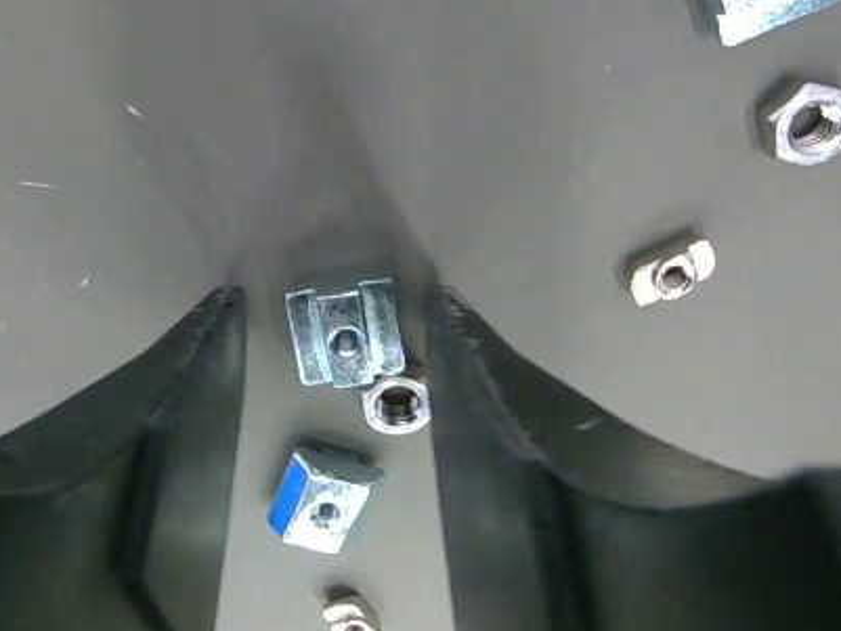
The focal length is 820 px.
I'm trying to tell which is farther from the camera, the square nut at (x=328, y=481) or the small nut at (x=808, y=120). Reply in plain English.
For the square nut at (x=328, y=481) versus the small nut at (x=808, y=120), the deeper object is the square nut.
